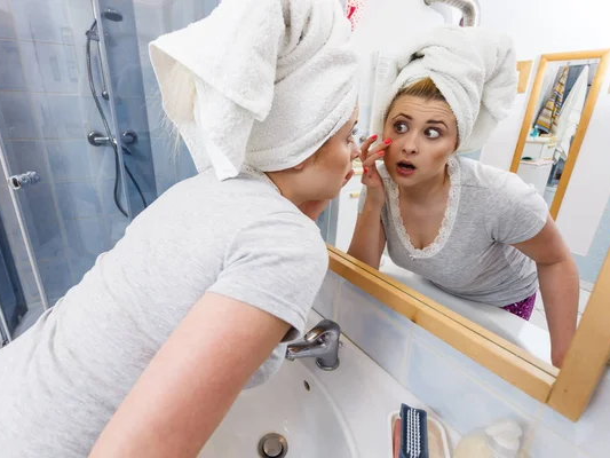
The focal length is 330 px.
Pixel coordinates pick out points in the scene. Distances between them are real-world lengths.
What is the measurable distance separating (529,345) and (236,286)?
1.51 ft

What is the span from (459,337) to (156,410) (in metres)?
0.45

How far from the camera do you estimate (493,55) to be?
0.59 meters

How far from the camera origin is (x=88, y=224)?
167cm

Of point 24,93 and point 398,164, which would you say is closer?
point 398,164

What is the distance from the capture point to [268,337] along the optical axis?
367mm

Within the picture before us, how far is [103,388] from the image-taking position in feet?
1.38

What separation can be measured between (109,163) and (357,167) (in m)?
1.39

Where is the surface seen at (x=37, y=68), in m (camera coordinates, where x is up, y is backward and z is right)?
(0.70, -1.39, -1.17)

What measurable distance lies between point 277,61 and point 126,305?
0.39 m

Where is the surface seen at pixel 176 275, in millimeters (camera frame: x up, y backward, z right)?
(-58, -406, -161)

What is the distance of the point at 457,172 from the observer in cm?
70

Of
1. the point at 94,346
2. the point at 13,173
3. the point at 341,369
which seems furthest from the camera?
the point at 13,173

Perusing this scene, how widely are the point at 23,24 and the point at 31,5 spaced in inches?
3.4

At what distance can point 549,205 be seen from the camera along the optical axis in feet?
1.85

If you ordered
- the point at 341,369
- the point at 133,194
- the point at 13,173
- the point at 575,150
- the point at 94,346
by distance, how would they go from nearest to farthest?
the point at 94,346, the point at 575,150, the point at 341,369, the point at 13,173, the point at 133,194

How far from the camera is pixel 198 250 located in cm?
40

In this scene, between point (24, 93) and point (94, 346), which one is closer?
point (94, 346)

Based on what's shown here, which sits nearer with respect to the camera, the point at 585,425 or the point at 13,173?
the point at 585,425

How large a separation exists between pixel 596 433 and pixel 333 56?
588 mm

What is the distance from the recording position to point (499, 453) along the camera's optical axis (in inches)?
18.1

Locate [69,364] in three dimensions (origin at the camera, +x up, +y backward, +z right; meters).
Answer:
(-0.18, -0.43, -0.31)

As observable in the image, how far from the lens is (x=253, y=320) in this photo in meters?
0.35
